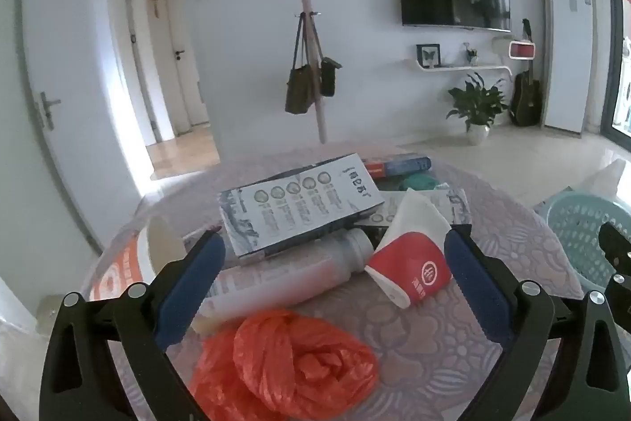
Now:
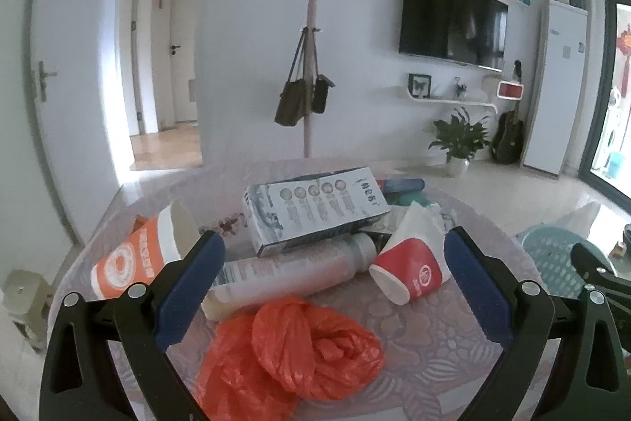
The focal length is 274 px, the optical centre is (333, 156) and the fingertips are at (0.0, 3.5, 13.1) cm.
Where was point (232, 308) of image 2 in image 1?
[215, 323]
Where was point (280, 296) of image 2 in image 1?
[264, 307]
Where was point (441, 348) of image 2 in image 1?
[449, 356]
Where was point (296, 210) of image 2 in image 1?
[272, 213]
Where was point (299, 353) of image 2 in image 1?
[278, 372]
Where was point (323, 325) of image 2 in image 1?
[305, 340]
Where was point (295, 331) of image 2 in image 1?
[274, 349]
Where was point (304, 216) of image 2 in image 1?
[282, 218]
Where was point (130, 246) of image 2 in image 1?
[117, 267]
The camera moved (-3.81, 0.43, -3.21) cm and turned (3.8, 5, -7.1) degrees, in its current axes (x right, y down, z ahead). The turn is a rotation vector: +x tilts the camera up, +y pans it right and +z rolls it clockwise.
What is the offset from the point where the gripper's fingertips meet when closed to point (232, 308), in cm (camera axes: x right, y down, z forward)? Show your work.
Same point in image 1: (215, 323)
Lens distortion: too large to triangulate
Depth ≈ 17.7 cm
Right of the camera ≈ -7.8 cm
Down from the camera ≈ 11.8 cm
From the fingertips = (right, down, depth) - fingertips = (-7.8, 11.8, 17.7) - (0.0, 3.5, 13.1) = (-7.8, 8.3, 4.6) cm
Would the fingertips close on that exact spot? no
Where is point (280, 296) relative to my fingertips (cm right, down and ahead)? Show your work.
Same point in image 1: (264, 307)
Lens distortion: too large to triangulate
Depth ≈ 20.0 cm
Right of the camera ≈ -4.4 cm
Down from the camera ≈ 11.4 cm
From the fingertips = (right, down, depth) - fingertips = (-4.4, 11.4, 20.0) - (0.0, 3.5, 13.1) = (-4.4, 7.9, 6.9) cm
Would the fingertips close on that exact spot? no
